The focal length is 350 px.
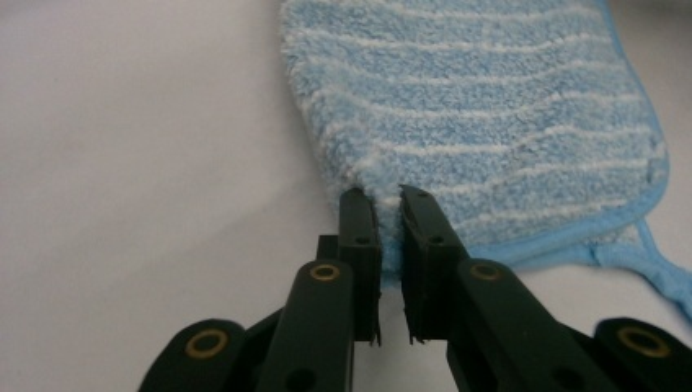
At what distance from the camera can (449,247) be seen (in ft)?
0.228

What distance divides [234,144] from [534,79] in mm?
125

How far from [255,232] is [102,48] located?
3.62 inches

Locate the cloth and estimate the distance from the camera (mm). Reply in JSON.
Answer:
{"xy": [490, 123], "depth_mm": 127}

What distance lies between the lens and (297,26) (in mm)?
137

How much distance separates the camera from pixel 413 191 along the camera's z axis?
93 millimetres

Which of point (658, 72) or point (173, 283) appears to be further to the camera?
point (658, 72)

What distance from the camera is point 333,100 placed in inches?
4.21

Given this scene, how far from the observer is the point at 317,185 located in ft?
0.405

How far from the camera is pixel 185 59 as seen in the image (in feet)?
0.442

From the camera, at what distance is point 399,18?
147mm

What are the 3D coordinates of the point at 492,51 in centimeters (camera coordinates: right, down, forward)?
(6.3, -6.2, 15.0)

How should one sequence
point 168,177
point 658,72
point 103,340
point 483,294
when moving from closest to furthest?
point 483,294 < point 103,340 < point 168,177 < point 658,72

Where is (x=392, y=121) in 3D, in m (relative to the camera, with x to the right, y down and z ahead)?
(0.016, -0.024, 0.116)

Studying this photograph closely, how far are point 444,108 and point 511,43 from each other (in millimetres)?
63

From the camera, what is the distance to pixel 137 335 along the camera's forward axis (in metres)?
0.098

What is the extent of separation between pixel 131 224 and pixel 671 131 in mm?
232

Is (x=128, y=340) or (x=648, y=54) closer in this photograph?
(x=128, y=340)
